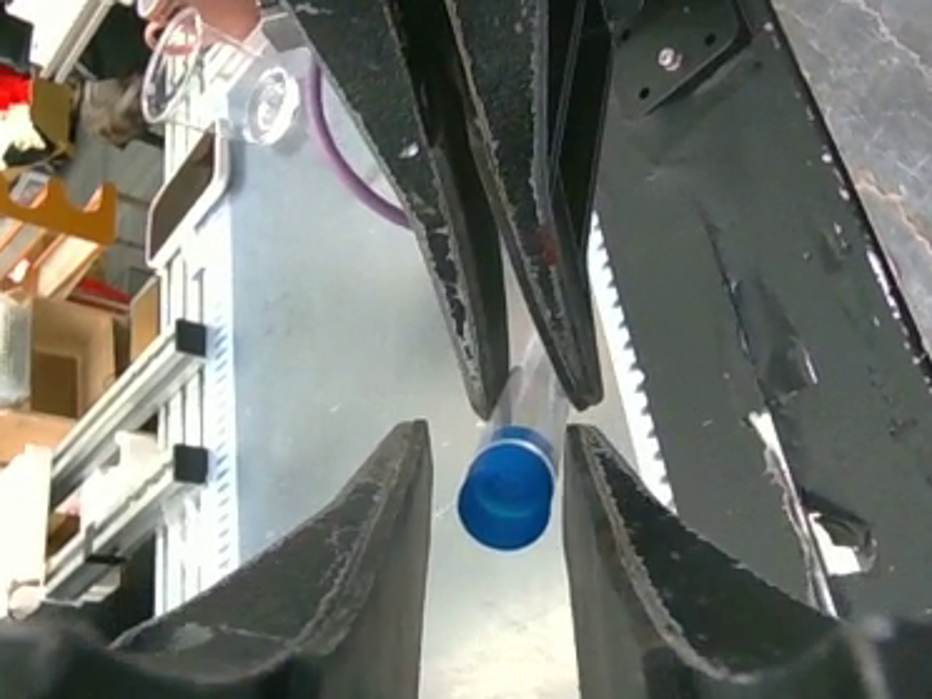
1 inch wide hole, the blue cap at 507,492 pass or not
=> yep
